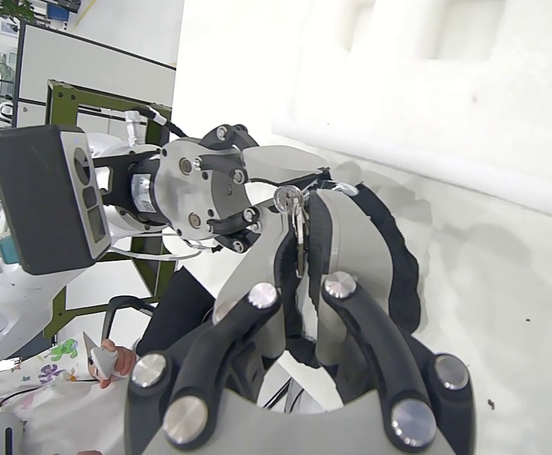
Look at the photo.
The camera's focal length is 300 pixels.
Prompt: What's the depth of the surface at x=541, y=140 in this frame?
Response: 13.9 cm

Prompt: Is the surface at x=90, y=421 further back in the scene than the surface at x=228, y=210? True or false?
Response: true

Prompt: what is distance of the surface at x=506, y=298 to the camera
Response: 18.6 cm

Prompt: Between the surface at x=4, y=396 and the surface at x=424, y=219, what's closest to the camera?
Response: the surface at x=424, y=219

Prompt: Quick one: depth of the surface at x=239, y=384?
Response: 7.8 cm

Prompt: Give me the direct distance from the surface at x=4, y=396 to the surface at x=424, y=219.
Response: 89.6 cm

